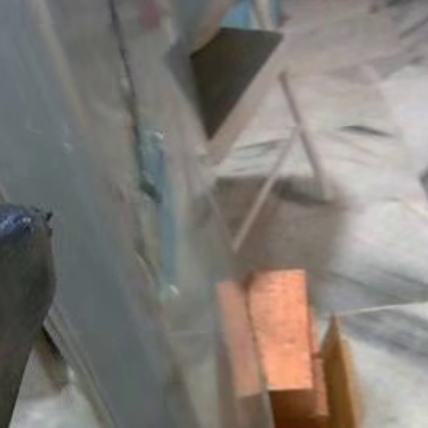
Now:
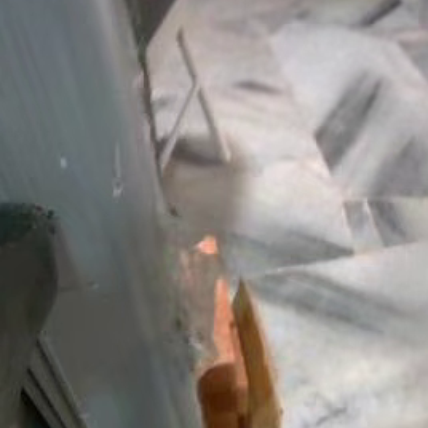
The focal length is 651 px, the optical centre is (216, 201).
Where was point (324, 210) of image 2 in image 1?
[425, 251]
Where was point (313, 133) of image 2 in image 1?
[419, 175]
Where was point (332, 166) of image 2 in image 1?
out of view
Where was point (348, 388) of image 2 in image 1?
out of view
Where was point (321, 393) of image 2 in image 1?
out of view
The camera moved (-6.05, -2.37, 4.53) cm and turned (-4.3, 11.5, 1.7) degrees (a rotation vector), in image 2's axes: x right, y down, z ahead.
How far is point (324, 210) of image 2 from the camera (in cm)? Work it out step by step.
In image 1: (425, 251)
Lens distortion: small
Corrected for the turn = (425, 251) rotated by (4.3, -11.5, -1.7) degrees = (288, 197)
Disparity in x = 288 - 324 = -36 px
Pixels from centre = 288 - 216 = 72 px
Depth = (focal length × move right - pixels from centre × move ahead) / disparity = (651 × (-6.05) - 72 × 4.53) / (-36) = (-3938.55 - 326.16) / (-36) = -4264.71 / (-36) = 118.5 cm
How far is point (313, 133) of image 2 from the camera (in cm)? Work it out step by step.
In image 1: (419, 175)
Lens distortion: small
Corrected for the turn = (419, 175) rotated by (4.3, -11.5, -1.7) degrees = (282, 124)
Disparity in x = 282 - 313 = -31 px
Pixels from centre = 282 - 216 = 66 px
Depth = (focal length × move right - pixels from centre × move ahead) / disparity = (651 × (-6.05) - 66 × 4.53) / (-31) = (-3938.55 - 298.98) / (-31) = -4237.53 / (-31) = 136.7 cm
